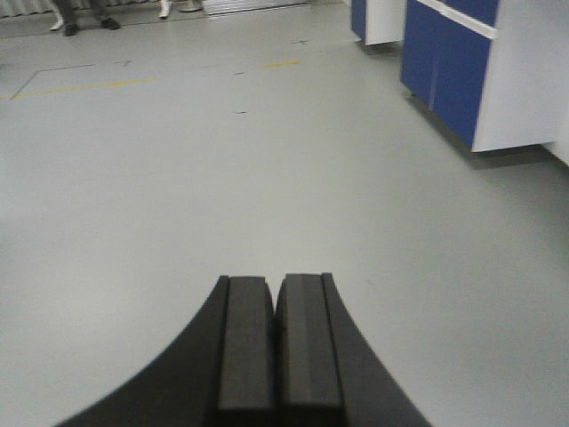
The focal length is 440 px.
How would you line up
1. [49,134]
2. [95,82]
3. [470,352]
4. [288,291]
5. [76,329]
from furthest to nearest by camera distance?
[95,82]
[49,134]
[76,329]
[470,352]
[288,291]

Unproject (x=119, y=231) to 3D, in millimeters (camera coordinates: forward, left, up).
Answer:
(1585, 555, -140)

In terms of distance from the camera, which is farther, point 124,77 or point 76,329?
point 124,77

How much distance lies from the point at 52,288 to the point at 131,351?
0.399m

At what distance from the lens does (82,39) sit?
12.598 ft

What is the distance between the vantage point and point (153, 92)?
268.4 centimetres

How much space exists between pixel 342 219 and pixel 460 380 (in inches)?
25.51

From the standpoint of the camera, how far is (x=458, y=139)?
76.51 inches

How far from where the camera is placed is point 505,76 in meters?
1.505

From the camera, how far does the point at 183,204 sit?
1.698m

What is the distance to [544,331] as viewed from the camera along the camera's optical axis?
1.118 m

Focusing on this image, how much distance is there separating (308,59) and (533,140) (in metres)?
1.667

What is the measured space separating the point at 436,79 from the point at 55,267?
1662 millimetres

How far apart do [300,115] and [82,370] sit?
5.103ft

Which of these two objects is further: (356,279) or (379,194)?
(379,194)

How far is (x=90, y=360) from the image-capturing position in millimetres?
1153

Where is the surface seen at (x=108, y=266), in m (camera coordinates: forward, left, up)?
(1.441, 0.539, -0.241)

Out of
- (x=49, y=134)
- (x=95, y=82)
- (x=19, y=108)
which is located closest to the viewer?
(x=49, y=134)

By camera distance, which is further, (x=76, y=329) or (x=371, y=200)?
(x=371, y=200)

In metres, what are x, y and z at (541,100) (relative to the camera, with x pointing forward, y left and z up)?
(1.575, -0.957, 0.331)

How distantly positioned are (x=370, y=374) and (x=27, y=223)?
72.81 inches

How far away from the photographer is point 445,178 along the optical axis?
1.701 metres

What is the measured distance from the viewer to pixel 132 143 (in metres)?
2.155
